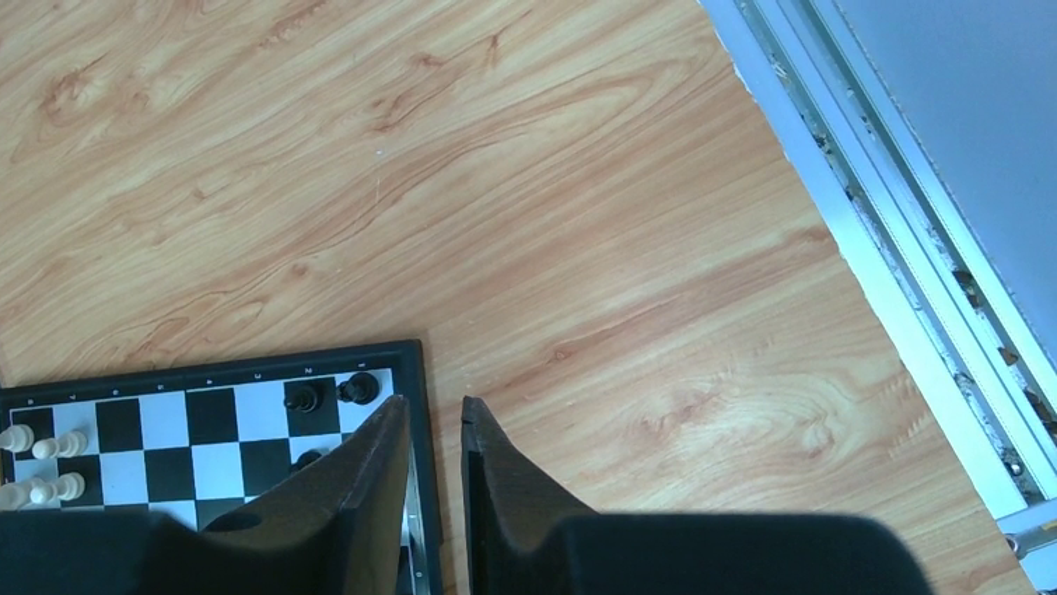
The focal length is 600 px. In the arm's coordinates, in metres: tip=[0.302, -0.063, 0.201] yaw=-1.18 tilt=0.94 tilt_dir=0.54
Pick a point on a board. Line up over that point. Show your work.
Board: at (198, 437)
Where the gripper would land: (518, 388)
Offset right in the image ≈ -0.185 m
Offset up in the image ≈ -0.030 m
Image right, in the arm's axes = (cos(yaw), sin(yaw)) = (cos(-1.18), sin(-1.18)) = (0.381, -0.925)
Image up, in the arm's axes = (-sin(yaw), cos(yaw)) = (0.925, 0.381)
Move = offset right × image right + offset up × image up = -0.185 × (0.381, -0.925) + (-0.030) × (0.925, 0.381) = (-0.098, 0.160) m
New position = tip + move = (0.302, -0.063) + (-0.098, 0.160) = (0.204, 0.097) m
Length of the move = √((-0.098)² + 0.160²) = 0.188 m
Lined up before moving (within 0.02 m)? 0.188 ≥ 0.02, so no
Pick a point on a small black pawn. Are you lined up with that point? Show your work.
Small black pawn: at (357, 391)
Where the gripper would land: (518, 388)
Offset right in the image ≈ -0.082 m
Offset up in the image ≈ -0.001 m
Image right, in the arm's axes = (cos(yaw), sin(yaw)) = (cos(-1.18), sin(-1.18)) = (0.381, -0.925)
Image up, in the arm's axes = (-sin(yaw), cos(yaw)) = (0.925, 0.381)
Move = offset right × image right + offset up × image up = -0.082 × (0.381, -0.925) + (-0.001) × (0.925, 0.381) = (-0.032, 0.075) m
New position = tip + move = (0.302, -0.063) + (-0.032, 0.075) = (0.270, 0.012) m
Length of the move = √((-0.032)² + 0.075²) = 0.082 m
Lined up (within 0.02 m)? 0.082 ≥ 0.02, so no
